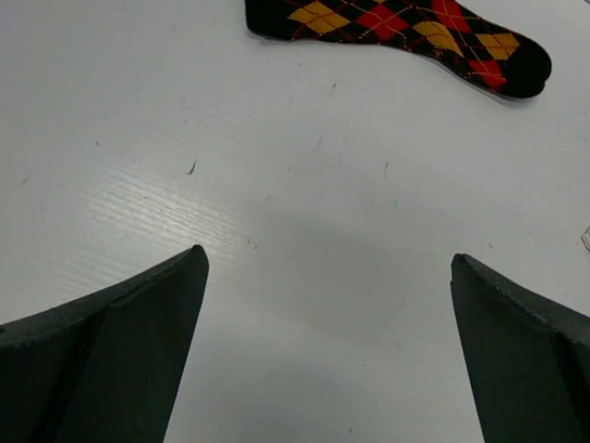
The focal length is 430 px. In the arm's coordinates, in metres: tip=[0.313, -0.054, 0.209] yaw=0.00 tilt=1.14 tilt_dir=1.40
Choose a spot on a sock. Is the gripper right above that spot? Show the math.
Sock: pixel (401, 4)
Spot straight below the gripper: (253, 287)
Gap right in the picture ≈ 0.121 m
Gap up in the picture ≈ 0.269 m
Picture right, in the arm's axes = (cos(yaw), sin(yaw)) = (cos(0.00), sin(0.00)) = (1.000, 0.000)
Picture up, in the arm's axes = (-sin(yaw), cos(yaw)) = (0.000, 1.000)
Move = gap right × picture right + gap up × picture up = 0.121 × (1.000, 0.000) + 0.269 × (0.000, 1.000) = (0.121, 0.269) m
Target = tip + move = (0.313, -0.054) + (0.121, 0.269) = (0.434, 0.215) m
Length of the move = √(0.121² + 0.269²) = 0.295 m
Lined up (within 0.02 m)? 0.295 ≥ 0.02, so no
